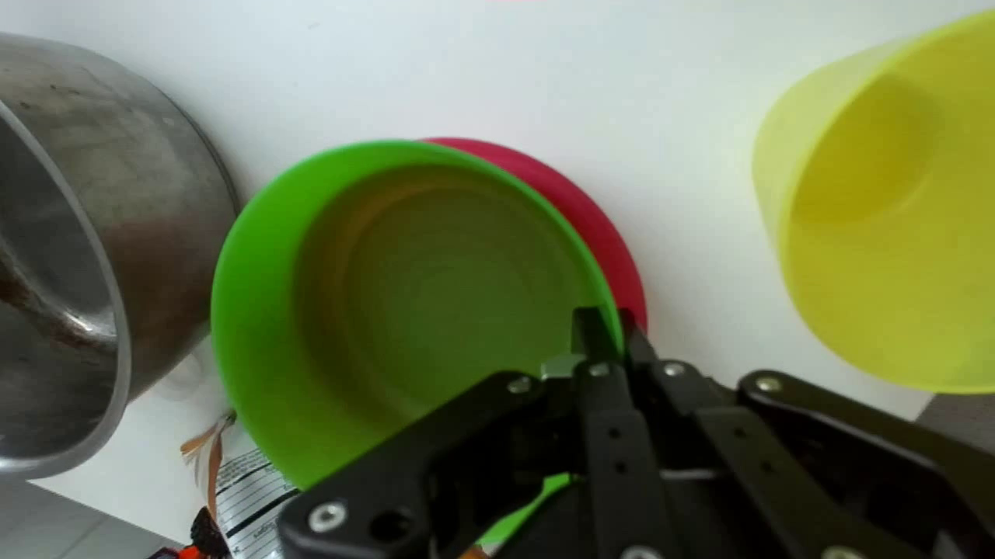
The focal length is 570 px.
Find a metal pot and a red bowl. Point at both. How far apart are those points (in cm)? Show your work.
Metal pot: at (115, 185), depth ≈ 16.7 cm
Red bowl: at (564, 195), depth ≈ 19.3 cm
Offset across the image ≈ 13.4 cm
Depth offset = 19.3 − 16.7 = 2.6 cm
Straight-line distance = √(offset across the image² + depth offset²) = √(13.4² + 2.6²) = 13.6 cm
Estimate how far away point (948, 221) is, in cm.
15.8
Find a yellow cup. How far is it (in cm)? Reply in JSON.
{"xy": [875, 148], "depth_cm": 17.9}
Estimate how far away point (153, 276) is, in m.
0.177
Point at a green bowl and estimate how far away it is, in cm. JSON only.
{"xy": [406, 276], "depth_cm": 22.2}
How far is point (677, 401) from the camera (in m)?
0.114
